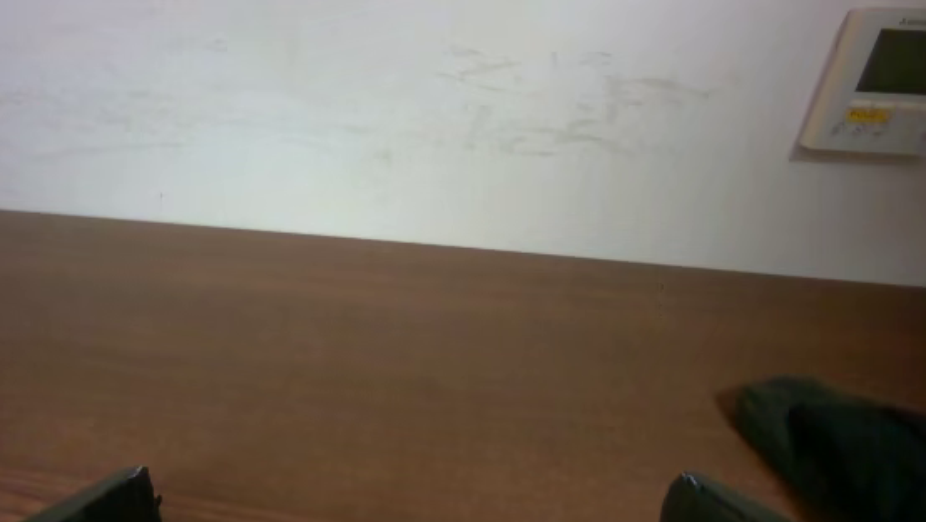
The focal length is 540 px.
Distance the end effector must still advance to draw even with the dark fabric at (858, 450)? Answer: 6.8 inches.
Looking at the gripper, is the dark fabric off to its left or its right? Answer: Right.
